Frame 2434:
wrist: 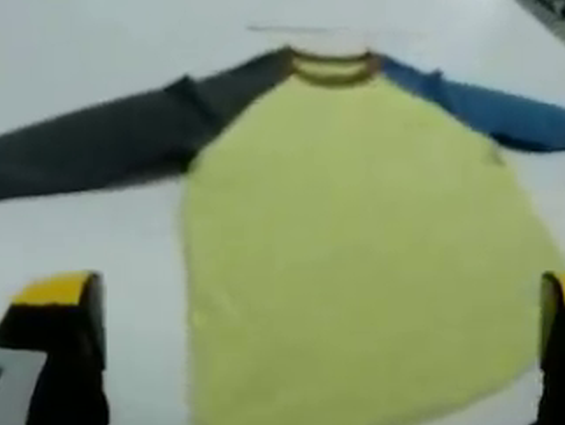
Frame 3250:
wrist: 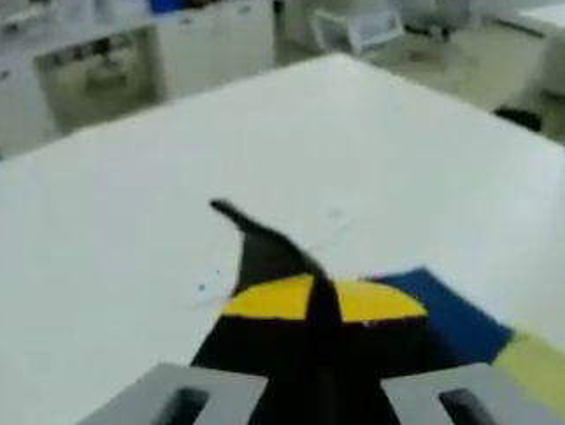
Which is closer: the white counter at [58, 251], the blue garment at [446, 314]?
the blue garment

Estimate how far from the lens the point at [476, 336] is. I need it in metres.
0.37 m

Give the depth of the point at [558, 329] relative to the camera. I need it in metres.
0.35 m

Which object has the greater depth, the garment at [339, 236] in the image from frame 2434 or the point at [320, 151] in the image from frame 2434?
the point at [320, 151] in the image from frame 2434

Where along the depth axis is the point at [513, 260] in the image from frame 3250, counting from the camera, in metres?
0.45 m

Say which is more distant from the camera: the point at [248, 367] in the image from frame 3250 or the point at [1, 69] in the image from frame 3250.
the point at [1, 69] in the image from frame 3250

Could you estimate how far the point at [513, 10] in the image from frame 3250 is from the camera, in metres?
3.58 m

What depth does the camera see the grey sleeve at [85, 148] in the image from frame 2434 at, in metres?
0.35 m

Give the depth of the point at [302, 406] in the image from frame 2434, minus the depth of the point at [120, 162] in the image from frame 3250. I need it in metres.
-0.47 m

